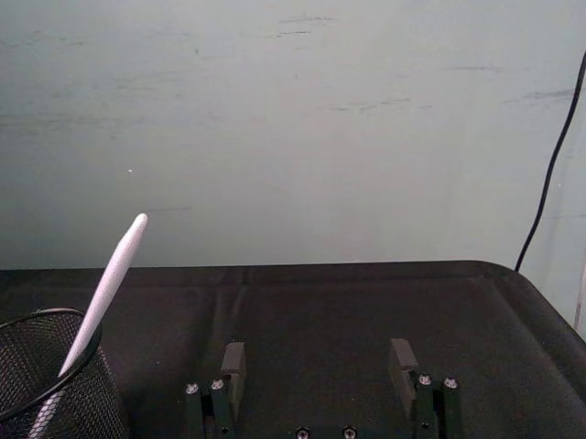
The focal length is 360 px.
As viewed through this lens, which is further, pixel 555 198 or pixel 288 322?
pixel 555 198

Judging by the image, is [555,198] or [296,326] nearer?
[296,326]

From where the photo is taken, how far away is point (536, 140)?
2.167 feet

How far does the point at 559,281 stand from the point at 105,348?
2.942 ft

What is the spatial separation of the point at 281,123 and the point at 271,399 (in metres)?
0.50

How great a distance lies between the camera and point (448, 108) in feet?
2.11

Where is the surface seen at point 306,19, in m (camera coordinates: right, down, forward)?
(0.023, -0.332, 0.593)

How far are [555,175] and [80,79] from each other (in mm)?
911

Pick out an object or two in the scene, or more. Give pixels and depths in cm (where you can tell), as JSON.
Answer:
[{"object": "spoon", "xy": [108, 285], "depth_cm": 19.4}, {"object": "cup", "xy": [41, 390]}]

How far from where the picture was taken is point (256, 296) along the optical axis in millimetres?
402

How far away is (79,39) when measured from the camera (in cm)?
62.4

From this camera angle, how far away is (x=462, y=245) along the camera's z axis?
76.8 cm

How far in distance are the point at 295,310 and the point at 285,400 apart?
102 mm

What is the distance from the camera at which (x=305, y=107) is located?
2.152 feet

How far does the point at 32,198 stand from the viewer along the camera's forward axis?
768 mm

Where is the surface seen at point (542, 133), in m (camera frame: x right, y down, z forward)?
(0.458, -0.158, 0.654)

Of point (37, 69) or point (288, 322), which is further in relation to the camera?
point (37, 69)

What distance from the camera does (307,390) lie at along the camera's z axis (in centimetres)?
29.6
